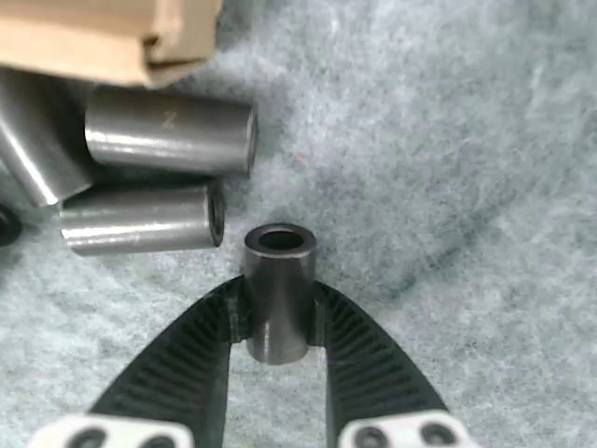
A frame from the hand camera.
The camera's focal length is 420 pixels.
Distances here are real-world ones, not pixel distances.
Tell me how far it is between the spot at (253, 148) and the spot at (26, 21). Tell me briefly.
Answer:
Around 5.0 centimetres, point to point.
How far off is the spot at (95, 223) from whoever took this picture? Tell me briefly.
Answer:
9.6 centimetres from the camera.
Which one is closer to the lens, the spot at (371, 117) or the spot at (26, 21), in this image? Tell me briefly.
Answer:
The spot at (26, 21), I think.
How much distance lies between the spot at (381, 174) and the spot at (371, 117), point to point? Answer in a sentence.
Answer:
My estimate is 1.5 centimetres.
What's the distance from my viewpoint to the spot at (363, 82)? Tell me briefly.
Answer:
Roughly 10.1 centimetres.
